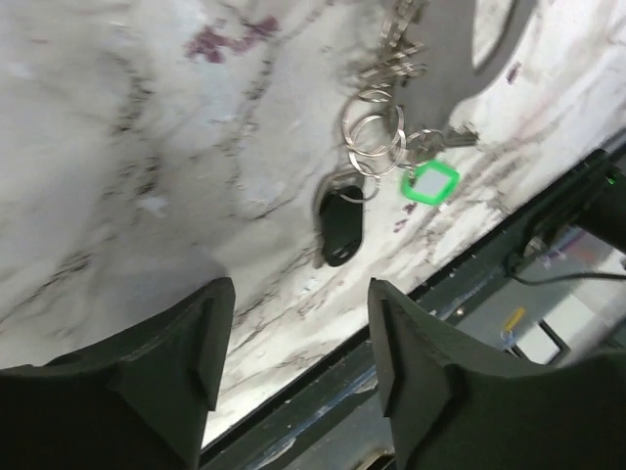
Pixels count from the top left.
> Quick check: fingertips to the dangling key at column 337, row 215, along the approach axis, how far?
Close to 0.030 m.
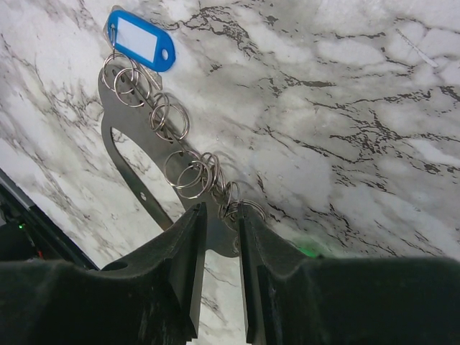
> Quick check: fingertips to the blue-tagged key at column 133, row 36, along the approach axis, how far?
Close to 0.080 m.
